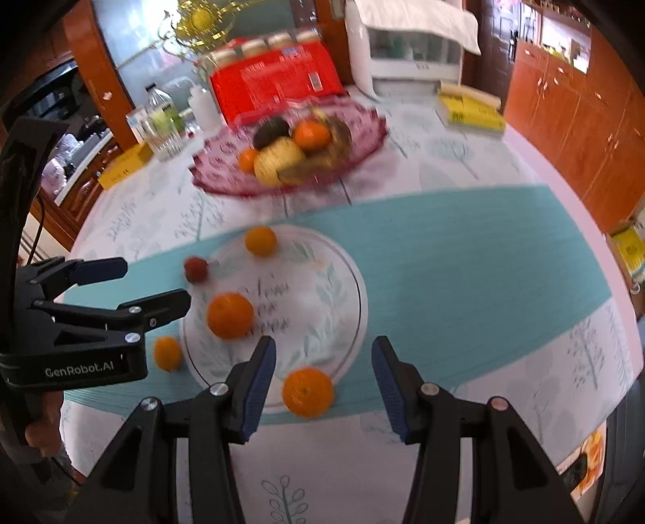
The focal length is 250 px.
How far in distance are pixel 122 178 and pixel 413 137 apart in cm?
73.5

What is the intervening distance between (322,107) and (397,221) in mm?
253

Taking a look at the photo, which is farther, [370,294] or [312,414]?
[370,294]

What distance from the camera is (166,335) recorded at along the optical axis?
237 mm

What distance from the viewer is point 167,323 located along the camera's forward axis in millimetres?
117

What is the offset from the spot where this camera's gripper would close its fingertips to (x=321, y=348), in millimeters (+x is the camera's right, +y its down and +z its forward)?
(-3, 27, 85)

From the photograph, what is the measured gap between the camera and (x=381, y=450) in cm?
16.2

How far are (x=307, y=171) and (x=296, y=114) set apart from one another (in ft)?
0.621

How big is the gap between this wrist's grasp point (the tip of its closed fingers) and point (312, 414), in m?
0.077

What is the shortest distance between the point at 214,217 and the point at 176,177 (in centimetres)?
20.3

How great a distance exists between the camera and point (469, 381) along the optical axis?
178 millimetres

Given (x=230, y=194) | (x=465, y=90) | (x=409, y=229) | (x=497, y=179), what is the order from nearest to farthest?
(x=230, y=194) → (x=409, y=229) → (x=497, y=179) → (x=465, y=90)

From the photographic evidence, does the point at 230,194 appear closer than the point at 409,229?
Yes

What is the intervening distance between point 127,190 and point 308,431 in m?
0.641

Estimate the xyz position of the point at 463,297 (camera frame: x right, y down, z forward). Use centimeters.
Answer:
(14.0, 2.0, 21.8)

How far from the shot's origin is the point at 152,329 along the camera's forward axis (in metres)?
0.105

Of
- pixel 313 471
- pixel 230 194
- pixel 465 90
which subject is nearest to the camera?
pixel 313 471

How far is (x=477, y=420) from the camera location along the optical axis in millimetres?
61

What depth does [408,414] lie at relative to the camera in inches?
2.65

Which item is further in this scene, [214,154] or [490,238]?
[214,154]

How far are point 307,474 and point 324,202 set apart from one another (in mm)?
298

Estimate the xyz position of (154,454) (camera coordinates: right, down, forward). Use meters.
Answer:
(-0.048, 0.050, 0.043)

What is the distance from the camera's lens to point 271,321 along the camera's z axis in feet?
0.763

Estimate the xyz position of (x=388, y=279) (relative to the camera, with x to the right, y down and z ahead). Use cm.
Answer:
(6.5, 0.2, 23.9)

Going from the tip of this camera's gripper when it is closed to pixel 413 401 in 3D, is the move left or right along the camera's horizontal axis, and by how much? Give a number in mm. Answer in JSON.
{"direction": "right", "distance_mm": 29}

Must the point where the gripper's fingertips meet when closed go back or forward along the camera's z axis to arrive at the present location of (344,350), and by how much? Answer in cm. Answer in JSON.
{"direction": "forward", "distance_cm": 8.1}

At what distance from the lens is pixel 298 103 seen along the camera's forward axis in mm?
356
